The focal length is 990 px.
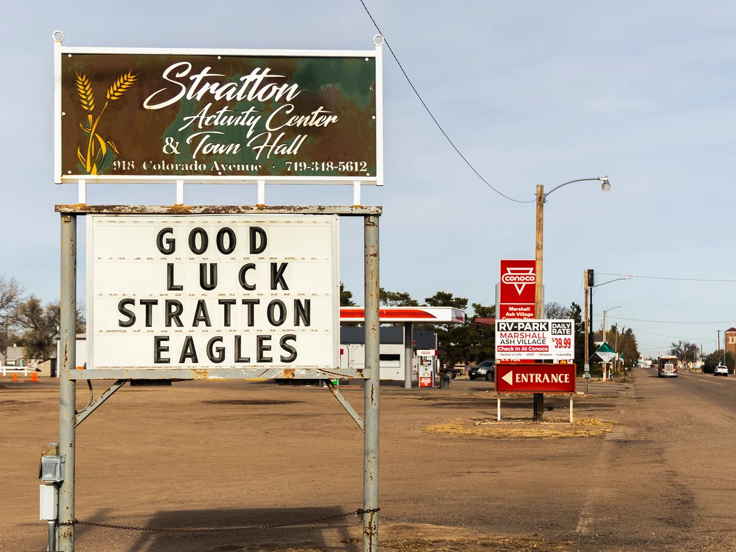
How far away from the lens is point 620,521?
34.6 feet

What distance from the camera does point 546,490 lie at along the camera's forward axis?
13441 millimetres

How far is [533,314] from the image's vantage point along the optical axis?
94.6 feet

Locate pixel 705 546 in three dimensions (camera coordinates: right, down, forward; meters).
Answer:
(3.12, 2.51, 8.85)

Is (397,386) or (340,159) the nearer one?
(340,159)

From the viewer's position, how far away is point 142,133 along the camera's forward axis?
738 cm

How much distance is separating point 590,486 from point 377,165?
8.28m

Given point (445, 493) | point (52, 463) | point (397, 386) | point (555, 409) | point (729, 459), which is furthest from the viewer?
point (397, 386)

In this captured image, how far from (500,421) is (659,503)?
16.4 metres

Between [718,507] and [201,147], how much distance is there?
762 centimetres

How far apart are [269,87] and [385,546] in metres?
4.31

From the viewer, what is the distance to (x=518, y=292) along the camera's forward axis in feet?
94.8

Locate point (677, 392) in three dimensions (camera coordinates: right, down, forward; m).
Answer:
(17.79, 6.70, 55.28)

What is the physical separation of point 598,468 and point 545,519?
5.94 metres

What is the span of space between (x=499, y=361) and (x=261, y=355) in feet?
69.7

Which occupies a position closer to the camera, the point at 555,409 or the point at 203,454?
the point at 203,454

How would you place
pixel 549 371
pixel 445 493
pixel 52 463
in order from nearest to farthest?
pixel 52 463, pixel 445 493, pixel 549 371

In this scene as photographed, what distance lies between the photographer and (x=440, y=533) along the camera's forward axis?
32.2ft

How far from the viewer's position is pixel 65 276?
700cm

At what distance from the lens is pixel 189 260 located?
7169 mm

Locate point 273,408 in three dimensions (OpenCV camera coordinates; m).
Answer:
(-3.49, 4.95, 37.05)

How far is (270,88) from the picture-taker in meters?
7.37
